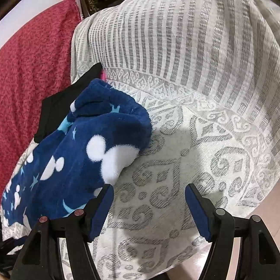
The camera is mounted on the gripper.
Measured in 3D, the distance from pixel column 247, row 88 to the grey striped cover located at column 203, row 53 is 0.072 metres.
Measured in 3D, the distance from pixel column 106, row 54 to the black folded garment located at column 67, row 103 is 0.169 metres.
Measured in 3D, the distance from pixel column 156, row 137 to pixel column 247, row 117 is 0.132 metres.
Measured in 3D, the distance from pixel column 103, row 246 to pixel column 190, row 87 is 0.253 metres.
The distance from the camera to the grey striped cover located at column 203, row 53 comes out to 0.131 metres.
